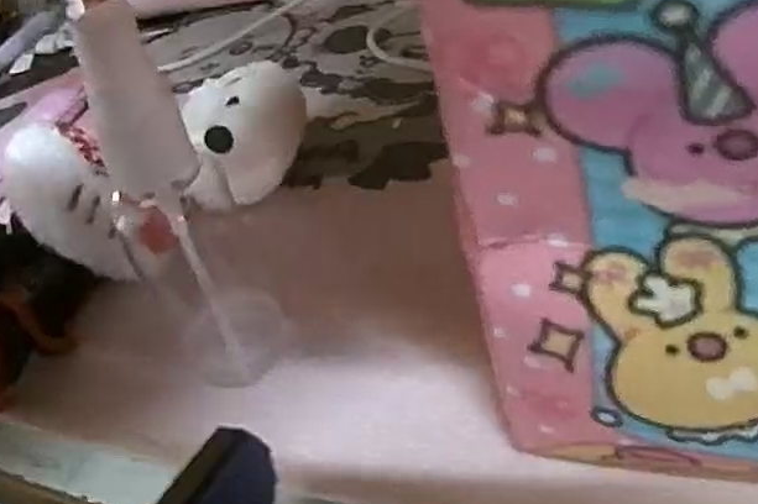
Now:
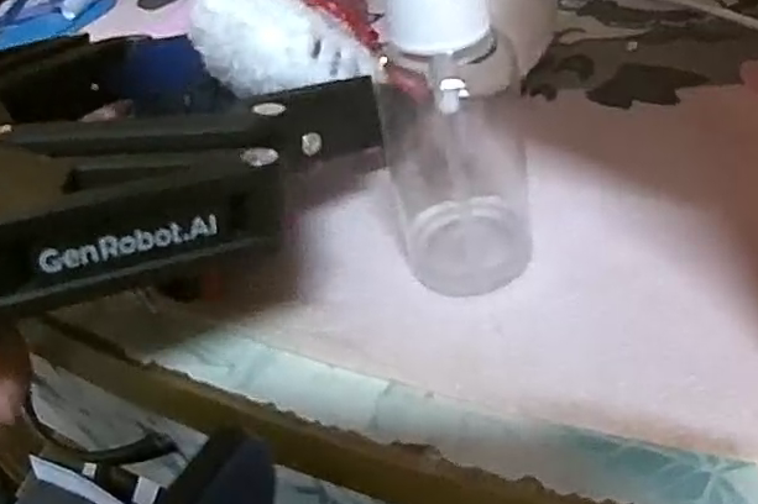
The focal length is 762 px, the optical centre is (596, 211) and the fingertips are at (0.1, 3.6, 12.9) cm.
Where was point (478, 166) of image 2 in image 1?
[226, 272]
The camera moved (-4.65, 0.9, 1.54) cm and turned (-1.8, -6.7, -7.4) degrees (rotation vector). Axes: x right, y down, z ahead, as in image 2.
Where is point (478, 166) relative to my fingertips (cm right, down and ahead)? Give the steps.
Same point in image 1: (226, 272)
Lens distortion: too large to triangulate
Estimated depth: about 15.2 cm
Right of the camera = (x - centre x) * depth / focal length = (478 - 596) * 15.2 / 762 = -2.4 cm
Down from the camera = (y - centre y) * depth / focal length = (166 - 211) * 15.2 / 762 = -0.9 cm
From the fingertips = (right, down, depth) - fingertips = (-2.4, -0.9, 15.2) - (0.1, 3.6, 12.9) = (-2.5, -4.5, 2.3) cm
Would closing now pinch that exact spot? no
